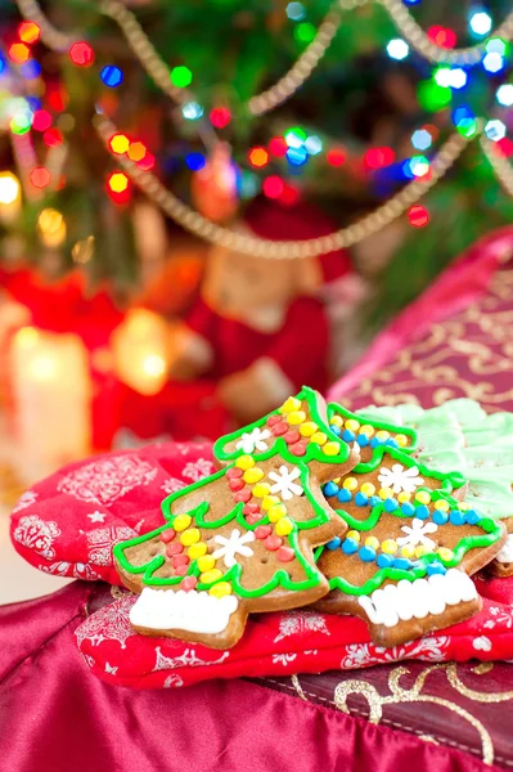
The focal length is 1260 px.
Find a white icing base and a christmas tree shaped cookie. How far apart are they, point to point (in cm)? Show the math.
White icing base: at (418, 597), depth: about 41.9 cm
Christmas tree shaped cookie: at (242, 532), depth: about 43.6 cm
Offset in the image plane: about 6.2 cm
Depth offset = 43.6 - 41.9 = 1.7 cm
Distance = sqrt(offset in the image plane^2 + depth offset^2) = sqrt(6.2^2 + 1.7^2) = 6.4 cm
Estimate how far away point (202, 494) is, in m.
0.459
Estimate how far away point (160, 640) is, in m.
0.422
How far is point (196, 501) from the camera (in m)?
0.457
